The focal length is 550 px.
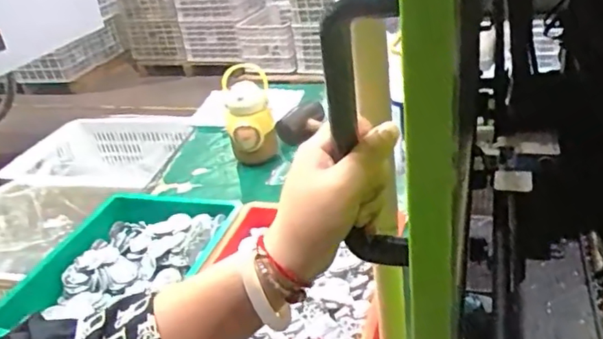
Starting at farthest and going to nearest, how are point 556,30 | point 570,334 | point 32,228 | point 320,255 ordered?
point 32,228 → point 556,30 → point 570,334 → point 320,255

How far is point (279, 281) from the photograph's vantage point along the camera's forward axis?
0.37 meters

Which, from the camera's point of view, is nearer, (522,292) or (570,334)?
(570,334)

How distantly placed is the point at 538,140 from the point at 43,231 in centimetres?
127.7

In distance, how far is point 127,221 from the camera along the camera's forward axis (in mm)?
1020

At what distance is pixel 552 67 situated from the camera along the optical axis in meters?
1.32

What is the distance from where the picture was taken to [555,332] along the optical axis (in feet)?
2.17

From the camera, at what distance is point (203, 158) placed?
132.7 cm

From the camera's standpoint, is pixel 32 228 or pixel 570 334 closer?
pixel 570 334

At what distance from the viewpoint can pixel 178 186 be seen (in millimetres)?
1197

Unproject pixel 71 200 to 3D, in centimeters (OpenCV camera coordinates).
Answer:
(-62.2, 8.3, 149.5)

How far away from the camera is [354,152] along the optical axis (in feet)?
1.16

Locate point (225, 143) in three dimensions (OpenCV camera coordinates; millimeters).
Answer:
(-183, -62, 1332)

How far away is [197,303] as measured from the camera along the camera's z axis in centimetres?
37.7

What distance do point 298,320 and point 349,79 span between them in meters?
0.49

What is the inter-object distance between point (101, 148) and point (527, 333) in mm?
1605

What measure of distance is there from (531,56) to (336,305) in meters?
0.94

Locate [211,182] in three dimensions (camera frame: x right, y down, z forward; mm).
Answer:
(-195, 27, 1194)

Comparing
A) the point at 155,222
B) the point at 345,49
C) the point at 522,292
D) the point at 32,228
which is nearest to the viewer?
the point at 345,49

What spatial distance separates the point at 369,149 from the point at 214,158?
950 millimetres

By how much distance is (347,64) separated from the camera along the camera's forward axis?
33.9cm

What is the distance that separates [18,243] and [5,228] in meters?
0.05

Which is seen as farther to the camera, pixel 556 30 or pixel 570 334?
pixel 556 30
